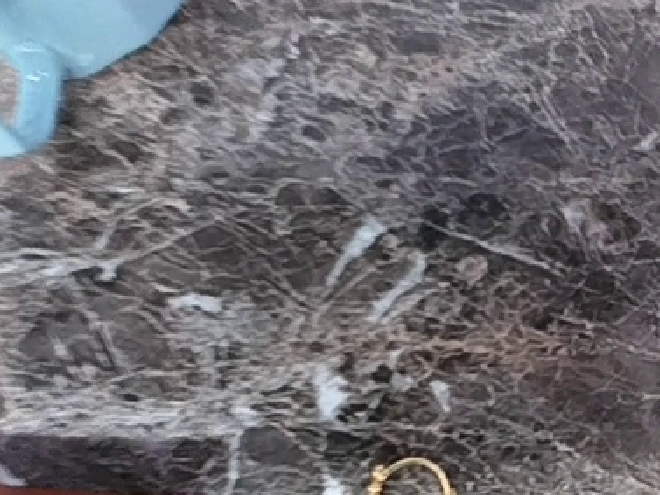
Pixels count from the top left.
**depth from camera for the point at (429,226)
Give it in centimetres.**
I'd say 17.0cm.

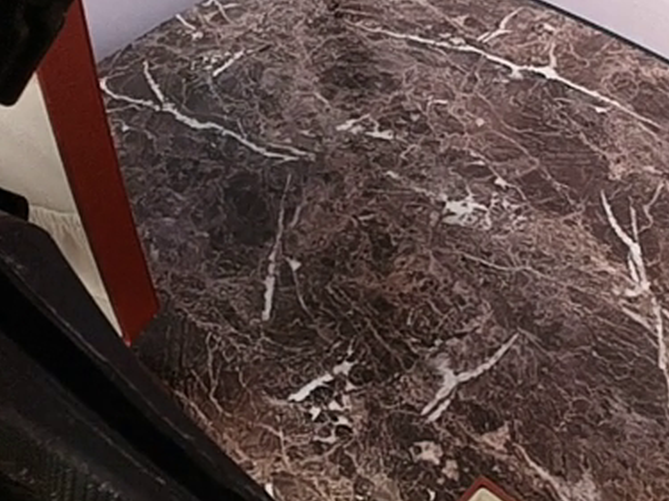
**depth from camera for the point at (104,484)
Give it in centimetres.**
I'd say 7.4cm.

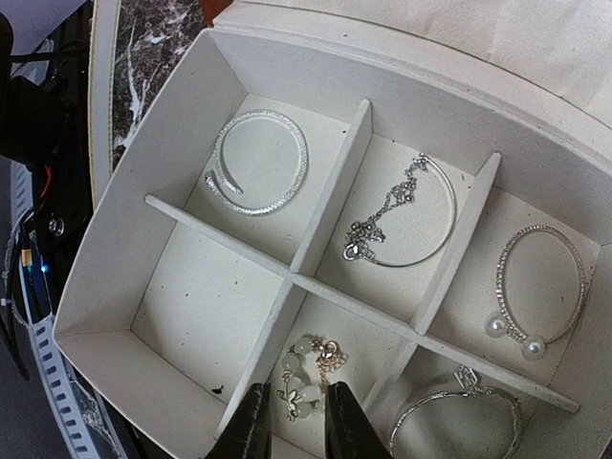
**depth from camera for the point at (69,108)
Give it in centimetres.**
I'd say 21.4cm.

